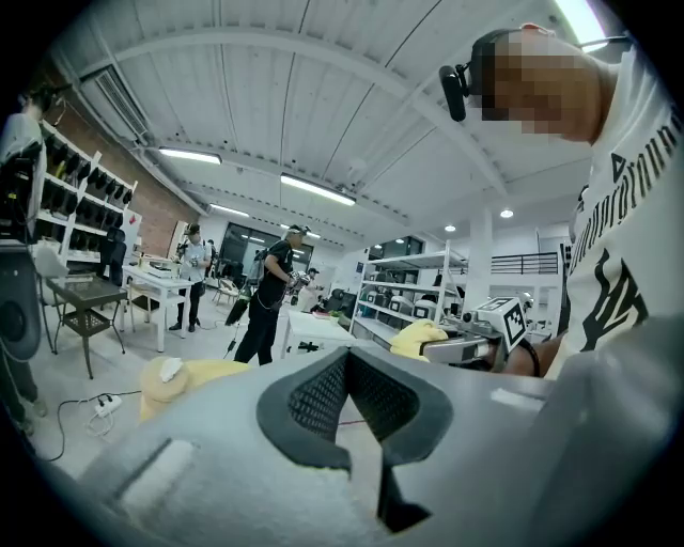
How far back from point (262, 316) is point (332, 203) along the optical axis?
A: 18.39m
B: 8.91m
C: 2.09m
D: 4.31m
C: 2.09m

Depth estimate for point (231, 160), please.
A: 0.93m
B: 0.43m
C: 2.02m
C: 2.02m

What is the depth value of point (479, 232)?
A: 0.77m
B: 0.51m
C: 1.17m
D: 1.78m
D: 1.78m

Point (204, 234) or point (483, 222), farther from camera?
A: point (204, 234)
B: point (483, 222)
A: point (204, 234)

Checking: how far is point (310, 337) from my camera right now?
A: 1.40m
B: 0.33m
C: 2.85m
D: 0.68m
A: 1.40m

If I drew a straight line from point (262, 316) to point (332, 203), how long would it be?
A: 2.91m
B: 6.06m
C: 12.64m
A: 2.91m

